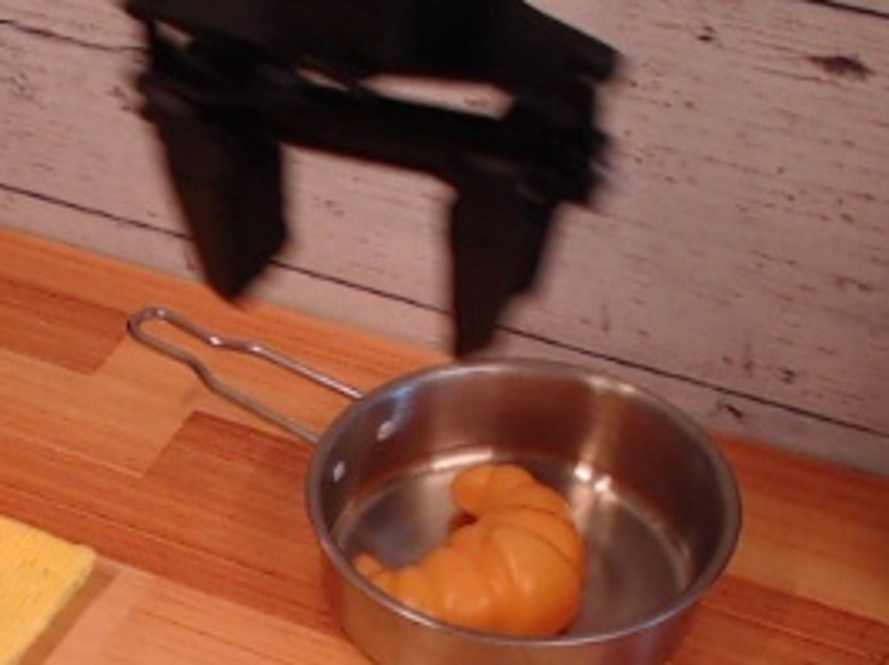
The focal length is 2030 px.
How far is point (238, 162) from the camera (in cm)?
42.1
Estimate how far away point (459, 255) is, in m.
0.398
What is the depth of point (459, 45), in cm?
37.9
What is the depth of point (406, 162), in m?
0.400
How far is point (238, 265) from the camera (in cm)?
43.6
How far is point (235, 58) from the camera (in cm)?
41.4
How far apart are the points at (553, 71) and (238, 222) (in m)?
0.083
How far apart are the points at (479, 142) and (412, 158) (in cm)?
1.6
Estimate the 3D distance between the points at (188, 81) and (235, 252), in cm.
4.0
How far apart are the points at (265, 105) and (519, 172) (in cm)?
5.8
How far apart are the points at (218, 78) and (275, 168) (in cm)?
3.2
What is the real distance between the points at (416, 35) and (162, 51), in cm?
6.0
